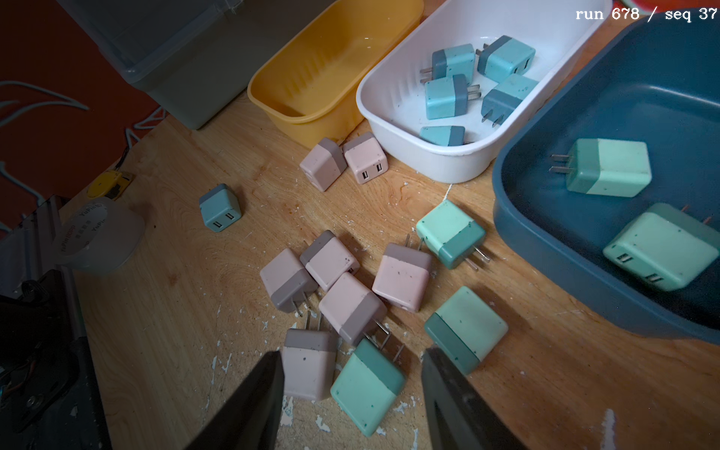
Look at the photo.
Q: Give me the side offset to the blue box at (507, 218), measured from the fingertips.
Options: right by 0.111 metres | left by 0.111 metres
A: right by 0.111 metres
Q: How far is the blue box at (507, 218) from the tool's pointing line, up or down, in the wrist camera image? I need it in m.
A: Up by 0.007 metres
